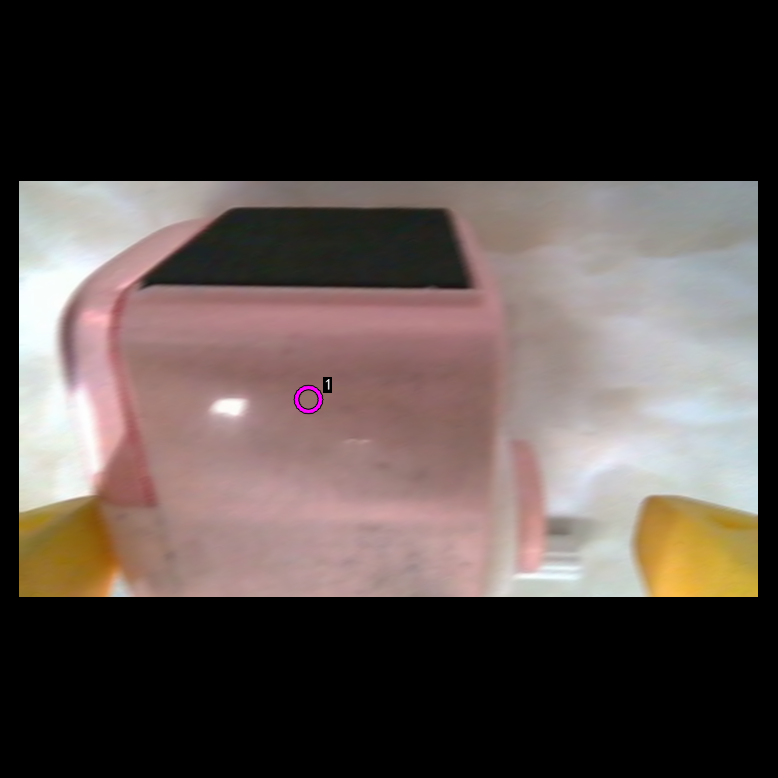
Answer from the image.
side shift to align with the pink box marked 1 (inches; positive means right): -0.4
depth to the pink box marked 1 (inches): 2.6
